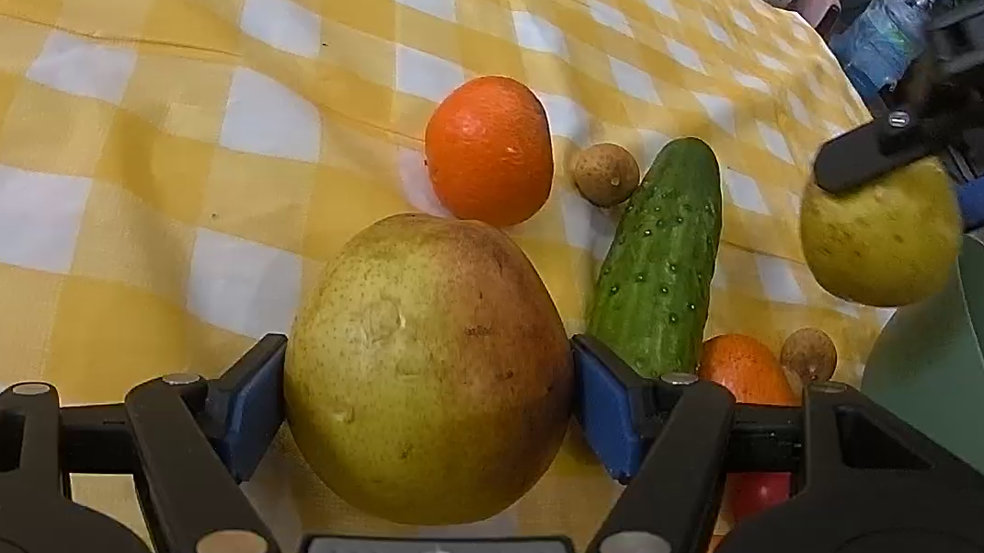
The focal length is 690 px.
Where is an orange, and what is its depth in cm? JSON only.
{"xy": [487, 152], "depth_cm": 20.4}
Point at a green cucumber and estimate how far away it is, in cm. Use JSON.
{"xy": [663, 257], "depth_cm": 21.1}
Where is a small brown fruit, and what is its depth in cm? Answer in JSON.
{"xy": [604, 175], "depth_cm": 25.5}
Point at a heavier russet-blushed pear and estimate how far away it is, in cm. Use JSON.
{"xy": [429, 366], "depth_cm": 11.3}
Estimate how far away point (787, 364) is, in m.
0.254
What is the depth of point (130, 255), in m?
0.159
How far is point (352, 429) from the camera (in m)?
0.114
